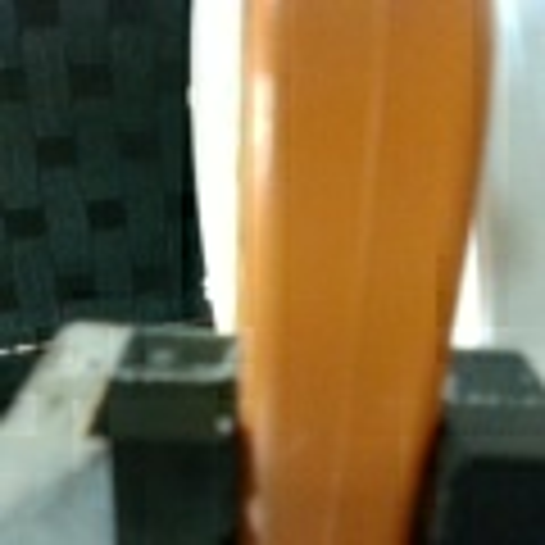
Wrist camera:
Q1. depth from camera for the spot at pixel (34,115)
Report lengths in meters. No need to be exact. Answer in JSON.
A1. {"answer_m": 0.60}

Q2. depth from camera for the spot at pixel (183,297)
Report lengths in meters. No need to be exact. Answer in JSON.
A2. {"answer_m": 0.73}

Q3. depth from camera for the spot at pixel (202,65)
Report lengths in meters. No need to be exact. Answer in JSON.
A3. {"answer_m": 0.32}

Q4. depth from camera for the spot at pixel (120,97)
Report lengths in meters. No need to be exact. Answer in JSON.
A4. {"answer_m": 0.62}

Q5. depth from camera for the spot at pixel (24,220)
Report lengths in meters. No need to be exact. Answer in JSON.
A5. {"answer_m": 0.64}

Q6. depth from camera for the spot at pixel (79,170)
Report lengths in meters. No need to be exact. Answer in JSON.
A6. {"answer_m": 0.63}

